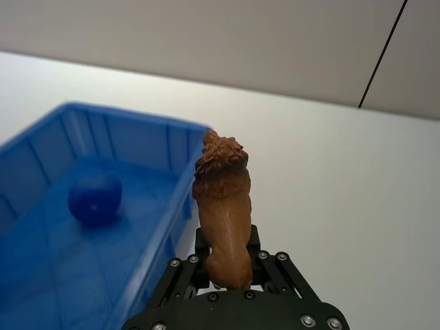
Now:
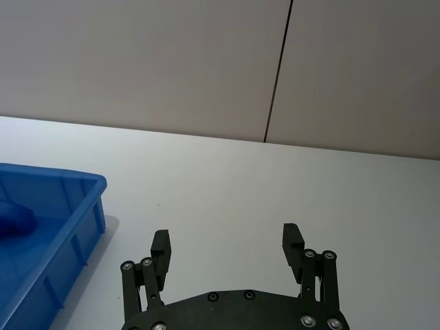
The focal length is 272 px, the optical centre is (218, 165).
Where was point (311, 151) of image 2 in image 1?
[419, 121]
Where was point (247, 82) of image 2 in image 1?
[355, 35]
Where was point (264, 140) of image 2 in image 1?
[359, 105]
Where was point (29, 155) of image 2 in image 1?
[119, 103]
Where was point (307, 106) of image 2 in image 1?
[425, 67]
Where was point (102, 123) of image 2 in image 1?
[184, 76]
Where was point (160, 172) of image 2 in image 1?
[250, 130]
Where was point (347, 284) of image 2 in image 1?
out of view
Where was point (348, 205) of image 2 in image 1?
out of view
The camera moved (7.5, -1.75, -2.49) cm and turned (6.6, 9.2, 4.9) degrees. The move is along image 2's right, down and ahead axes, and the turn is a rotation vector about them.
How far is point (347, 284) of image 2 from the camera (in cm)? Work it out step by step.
Match in image 1: out of view, so can't triangulate
Depth by eye ≈ 30.4 cm
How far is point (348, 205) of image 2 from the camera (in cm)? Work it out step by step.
Match in image 1: out of view, so can't triangulate
Depth by eye ≈ 41.9 cm
